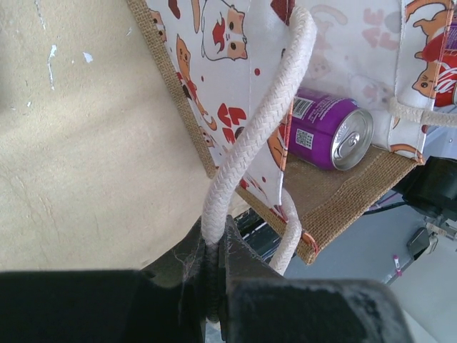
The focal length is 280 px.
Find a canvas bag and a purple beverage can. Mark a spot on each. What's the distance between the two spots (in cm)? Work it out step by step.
Canvas bag: pixel (319, 192), depth ≈ 23.0 cm
Purple beverage can: pixel (330, 128), depth ≈ 21.9 cm
Gap in the image plane ≈ 5.1 cm
Depth gap = 23.0 - 21.9 = 1.1 cm
Total distance = sqrt(gap in the image plane^2 + depth gap^2) = sqrt(5.1^2 + 1.1^2) = 5.2 cm
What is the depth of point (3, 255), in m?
0.23
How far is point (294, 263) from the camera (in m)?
0.49
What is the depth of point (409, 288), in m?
2.29
